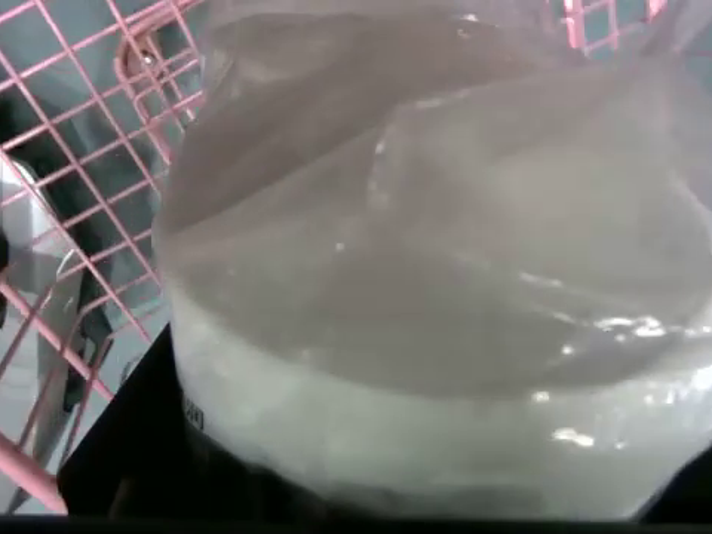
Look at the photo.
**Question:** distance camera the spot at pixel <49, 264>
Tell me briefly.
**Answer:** Looks like 23.6 inches.

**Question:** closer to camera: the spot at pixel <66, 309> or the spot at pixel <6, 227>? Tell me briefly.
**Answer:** That's the spot at pixel <6, 227>.

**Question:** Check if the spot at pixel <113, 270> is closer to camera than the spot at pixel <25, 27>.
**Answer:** no

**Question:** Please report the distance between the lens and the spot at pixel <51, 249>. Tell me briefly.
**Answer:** Looks like 23.2 inches.

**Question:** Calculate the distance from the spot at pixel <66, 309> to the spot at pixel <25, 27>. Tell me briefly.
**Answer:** About 14.7 inches apart.

